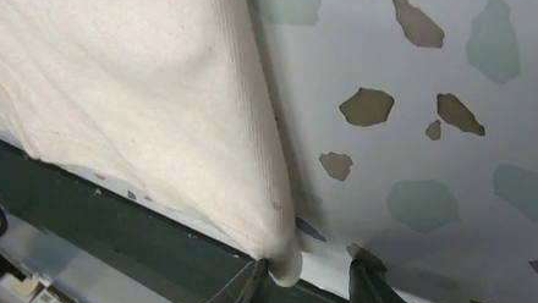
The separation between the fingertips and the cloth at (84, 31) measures 8.9 cm.
